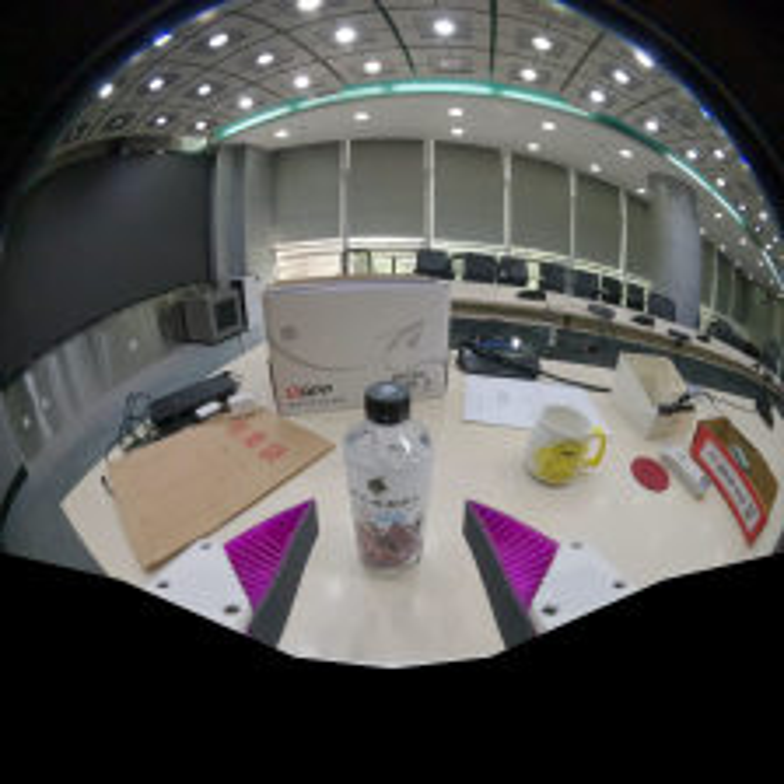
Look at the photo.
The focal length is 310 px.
Which of these is closer to the viewer: the cardboard box at column 330, row 337 or the yellow mug?
yellow mug
For a two-finger grasp, how wide is the cardboard box at column 330, row 337 in mm?
298
The cardboard box at column 330, row 337 is how far from the yellow mug at column 558, row 449 in mm?
374
